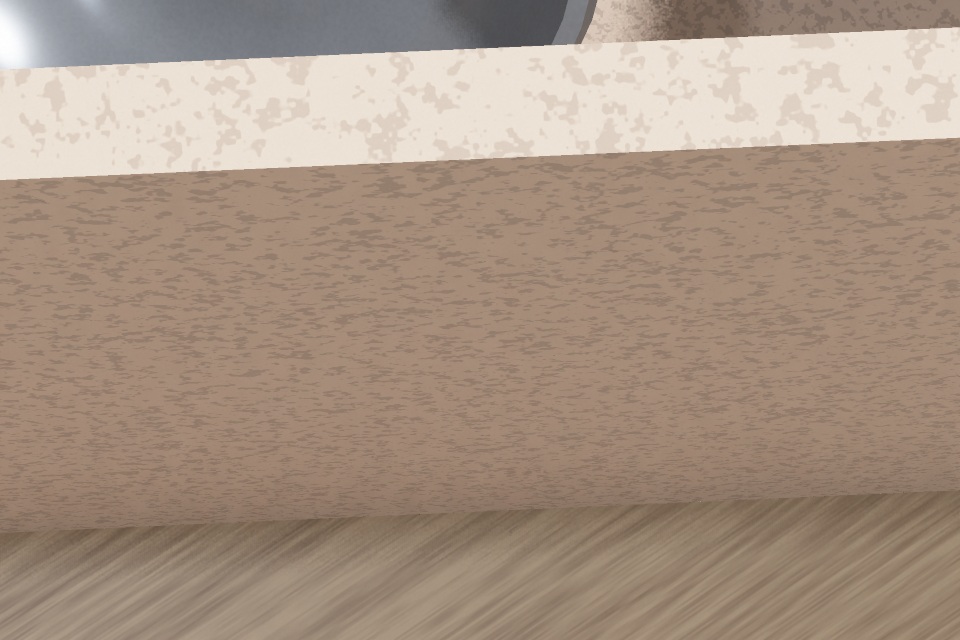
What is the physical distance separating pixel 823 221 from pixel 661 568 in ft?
0.64

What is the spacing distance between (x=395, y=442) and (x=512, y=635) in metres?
0.08

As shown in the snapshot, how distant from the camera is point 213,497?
1.284ft

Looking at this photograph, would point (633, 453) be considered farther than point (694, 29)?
No

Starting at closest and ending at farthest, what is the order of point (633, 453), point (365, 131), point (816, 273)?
1. point (365, 131)
2. point (816, 273)
3. point (633, 453)

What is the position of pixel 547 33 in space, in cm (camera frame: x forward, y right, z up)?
(34.5, 1.0, 4.2)

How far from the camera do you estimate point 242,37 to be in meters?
0.39

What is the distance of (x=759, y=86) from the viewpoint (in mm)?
208

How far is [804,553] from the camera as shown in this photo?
1.375 ft

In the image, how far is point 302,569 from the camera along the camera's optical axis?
1.376 feet

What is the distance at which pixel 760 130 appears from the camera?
0.680 feet

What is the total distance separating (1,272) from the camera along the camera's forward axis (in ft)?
0.78

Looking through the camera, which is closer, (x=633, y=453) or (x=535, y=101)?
(x=535, y=101)

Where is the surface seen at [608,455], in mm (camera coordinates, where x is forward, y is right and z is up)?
(367, 20, -21)

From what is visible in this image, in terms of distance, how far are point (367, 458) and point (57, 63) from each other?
9.0cm

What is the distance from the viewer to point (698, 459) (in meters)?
0.38

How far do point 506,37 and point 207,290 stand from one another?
11.9 centimetres

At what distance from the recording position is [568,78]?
0.21 meters

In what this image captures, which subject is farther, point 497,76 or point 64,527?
point 64,527

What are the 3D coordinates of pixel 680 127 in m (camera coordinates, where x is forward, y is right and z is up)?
(0.207, 0.018, 0.017)

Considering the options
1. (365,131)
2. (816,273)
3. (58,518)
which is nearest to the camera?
(365,131)

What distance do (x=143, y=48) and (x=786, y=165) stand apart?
20.1 centimetres

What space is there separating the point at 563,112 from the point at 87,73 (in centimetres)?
4.3
